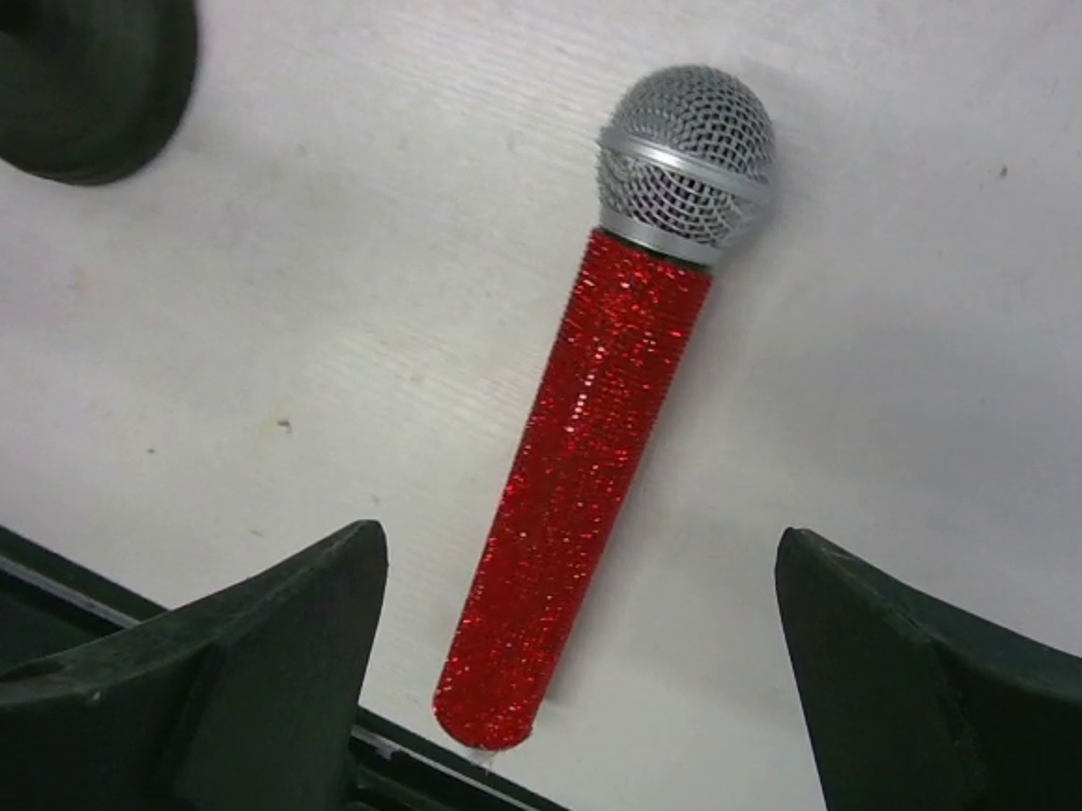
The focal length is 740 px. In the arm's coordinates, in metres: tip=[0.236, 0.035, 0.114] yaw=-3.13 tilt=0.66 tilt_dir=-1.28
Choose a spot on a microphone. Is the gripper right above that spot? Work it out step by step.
Microphone: at (686, 139)
Going straight down, the gripper lands at: (639, 447)
Offset right in the image ≈ 0.014 m
Offset up in the image ≈ 0.086 m
Image right, in the arm's axes = (cos(yaw), sin(yaw)) = (cos(-3.13), sin(-3.13)) = (-1.000, -0.012)
Image up, in the arm's axes = (-sin(yaw), cos(yaw)) = (0.012, -1.000)
Move = offset right × image right + offset up × image up = 0.014 × (-1.000, -0.012) + 0.086 × (0.012, -1.000) = (-0.013, -0.086) m
Target = tip + move = (0.236, 0.035) + (-0.013, -0.086) = (0.223, -0.051) m
Length of the move = √((-0.013)² + (-0.086)²) = 0.087 m
Lined up (within 0.02 m)? 0.087 ≥ 0.02, so no
